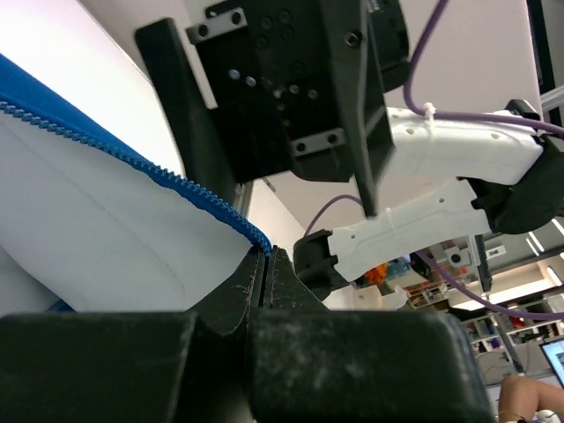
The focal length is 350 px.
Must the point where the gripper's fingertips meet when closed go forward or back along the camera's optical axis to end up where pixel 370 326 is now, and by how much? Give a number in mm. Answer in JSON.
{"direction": "back", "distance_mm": 116}

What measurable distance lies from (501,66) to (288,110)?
57.9cm

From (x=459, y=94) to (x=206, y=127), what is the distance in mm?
598

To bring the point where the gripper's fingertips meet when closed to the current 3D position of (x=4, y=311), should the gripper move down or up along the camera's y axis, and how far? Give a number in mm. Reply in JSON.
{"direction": "down", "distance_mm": 56}

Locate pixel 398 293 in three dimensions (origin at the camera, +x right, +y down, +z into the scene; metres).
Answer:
(0.313, 0.224, 0.952)

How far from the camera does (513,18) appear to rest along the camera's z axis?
551 millimetres

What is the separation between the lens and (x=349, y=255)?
0.46 metres

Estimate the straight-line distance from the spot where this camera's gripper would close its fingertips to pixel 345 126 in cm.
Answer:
6.6

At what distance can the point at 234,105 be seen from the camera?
0.676 feet

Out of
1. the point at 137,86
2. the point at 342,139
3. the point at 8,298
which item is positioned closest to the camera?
the point at 342,139

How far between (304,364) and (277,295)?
0.06 meters

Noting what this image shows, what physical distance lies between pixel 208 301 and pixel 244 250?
0.06 meters

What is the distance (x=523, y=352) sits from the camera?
2997mm

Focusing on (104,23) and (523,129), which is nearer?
(523,129)

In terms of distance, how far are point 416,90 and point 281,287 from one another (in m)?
0.63

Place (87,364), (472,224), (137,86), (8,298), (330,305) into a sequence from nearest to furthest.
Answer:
(87,364) < (8,298) < (472,224) < (137,86) < (330,305)

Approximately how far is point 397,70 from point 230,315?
0.25 metres

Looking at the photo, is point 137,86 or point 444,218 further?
point 137,86

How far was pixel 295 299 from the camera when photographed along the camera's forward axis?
89mm

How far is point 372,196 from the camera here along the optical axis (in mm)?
144

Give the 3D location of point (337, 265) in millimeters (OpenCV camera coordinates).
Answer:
(70, 73, 469)

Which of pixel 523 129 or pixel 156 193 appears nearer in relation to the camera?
pixel 156 193

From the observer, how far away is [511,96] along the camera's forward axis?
635 mm

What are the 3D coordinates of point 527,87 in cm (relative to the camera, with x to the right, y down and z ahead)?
(44.3, -22.8, 62.5)

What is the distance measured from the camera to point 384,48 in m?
0.25

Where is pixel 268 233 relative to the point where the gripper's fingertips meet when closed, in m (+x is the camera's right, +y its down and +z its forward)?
(-0.028, 0.024, 0.553)

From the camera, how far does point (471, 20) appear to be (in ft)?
1.81
